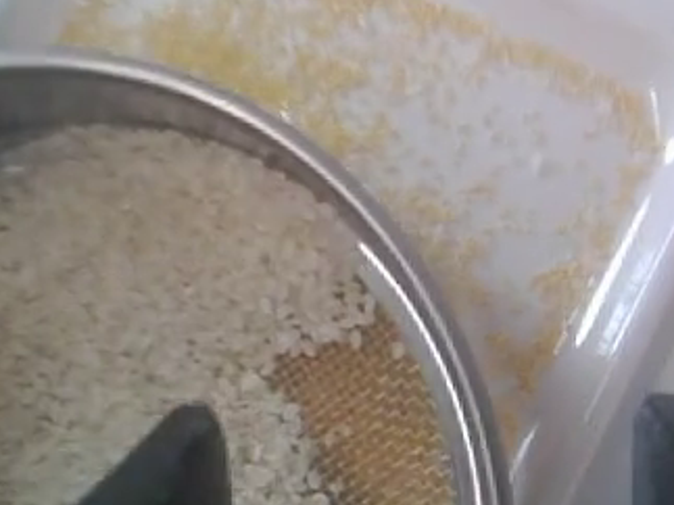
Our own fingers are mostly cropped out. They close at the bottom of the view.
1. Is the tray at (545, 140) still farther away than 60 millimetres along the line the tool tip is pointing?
yes
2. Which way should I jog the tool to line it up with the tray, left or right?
right
